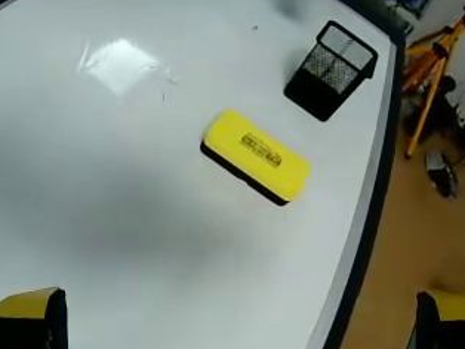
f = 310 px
Input: Please tell me how long the yellow eraser at (242, 147) is. (in inches)
Output: 4.3in
